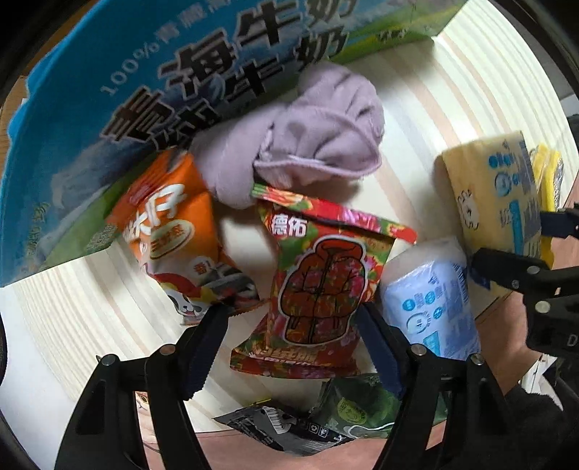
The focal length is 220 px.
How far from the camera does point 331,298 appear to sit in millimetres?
99

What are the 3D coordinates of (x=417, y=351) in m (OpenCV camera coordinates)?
(0.048, 0.040, 0.067)

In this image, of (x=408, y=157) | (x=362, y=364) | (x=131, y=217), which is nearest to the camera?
(x=131, y=217)

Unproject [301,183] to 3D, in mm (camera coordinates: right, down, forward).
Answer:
(5, -28, 97)

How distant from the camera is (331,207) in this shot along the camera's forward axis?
89mm

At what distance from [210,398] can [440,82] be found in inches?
12.47

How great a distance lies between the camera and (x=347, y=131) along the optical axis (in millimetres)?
80

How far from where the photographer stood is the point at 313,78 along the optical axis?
0.080 metres

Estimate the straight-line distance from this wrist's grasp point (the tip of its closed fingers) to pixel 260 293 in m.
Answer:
0.019

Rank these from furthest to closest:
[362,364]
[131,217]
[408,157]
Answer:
[362,364], [408,157], [131,217]

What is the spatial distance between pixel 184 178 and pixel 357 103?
0.081 meters

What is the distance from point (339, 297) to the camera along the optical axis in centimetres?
9.9

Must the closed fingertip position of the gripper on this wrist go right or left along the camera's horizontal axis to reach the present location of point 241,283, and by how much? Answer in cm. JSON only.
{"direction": "left", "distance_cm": 2.3}

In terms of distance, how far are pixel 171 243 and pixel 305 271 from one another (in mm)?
60

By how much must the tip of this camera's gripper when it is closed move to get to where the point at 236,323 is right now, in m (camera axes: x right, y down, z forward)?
(-0.035, 0.016, 0.007)

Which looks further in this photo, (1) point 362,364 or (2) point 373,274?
(1) point 362,364

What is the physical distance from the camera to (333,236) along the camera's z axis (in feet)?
0.305

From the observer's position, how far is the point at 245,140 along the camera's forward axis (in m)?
0.086

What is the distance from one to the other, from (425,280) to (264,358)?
89mm

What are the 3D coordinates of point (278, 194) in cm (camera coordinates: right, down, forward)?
(-0.5, -2.1, 8.9)

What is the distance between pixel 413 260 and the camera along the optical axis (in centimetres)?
9.7

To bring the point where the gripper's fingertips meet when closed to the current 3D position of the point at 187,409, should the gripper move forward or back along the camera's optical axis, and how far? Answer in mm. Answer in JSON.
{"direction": "forward", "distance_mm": 32}

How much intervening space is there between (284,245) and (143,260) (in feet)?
0.221

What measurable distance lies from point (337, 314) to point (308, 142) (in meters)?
0.078

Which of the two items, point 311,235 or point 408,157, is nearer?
point 311,235

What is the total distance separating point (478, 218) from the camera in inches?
3.62

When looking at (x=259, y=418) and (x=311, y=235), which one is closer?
(x=311, y=235)
